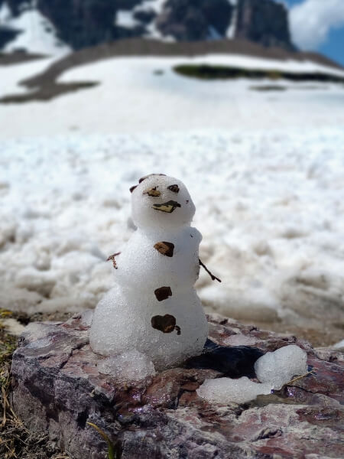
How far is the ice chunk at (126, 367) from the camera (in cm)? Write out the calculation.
Edges: (100, 373), (149, 360)
Actual size ~ 5.1 cm
Apparent size = sqrt((149 - 100)**2 + (373 - 360)**2) = 51 px
Focal length ~ 370 px
Depth = focal length * actual size / apparent size = 370 * 5.1 / 51 = 37.0 cm
